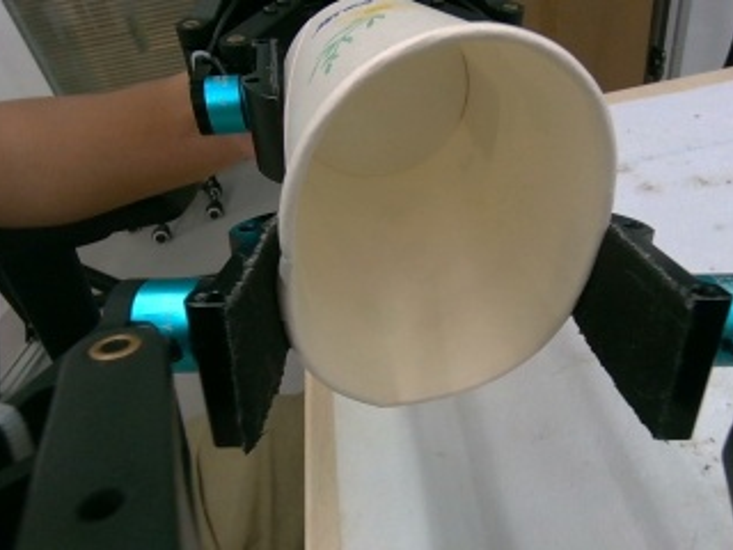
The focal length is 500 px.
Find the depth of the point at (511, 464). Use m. Measured from the camera, the point at (511, 464) is 0.202 m away.
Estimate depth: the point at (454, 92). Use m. Looking through the camera, the point at (454, 92) is about 0.139 m away.
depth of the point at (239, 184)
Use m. Along the camera's viewing axis, the point at (239, 184) is 2.438 m out.
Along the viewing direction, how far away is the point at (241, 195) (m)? From the viewpoint of this photo, the point at (241, 195) is 2.327 m away.
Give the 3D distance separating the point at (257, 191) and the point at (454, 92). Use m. Measured point to point, the point at (257, 191) and the point at (454, 92) are 2.275 m apart.
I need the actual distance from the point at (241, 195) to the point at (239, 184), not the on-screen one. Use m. The distance separating the point at (241, 195) and the point at (239, 184) is roughly 0.138 m.
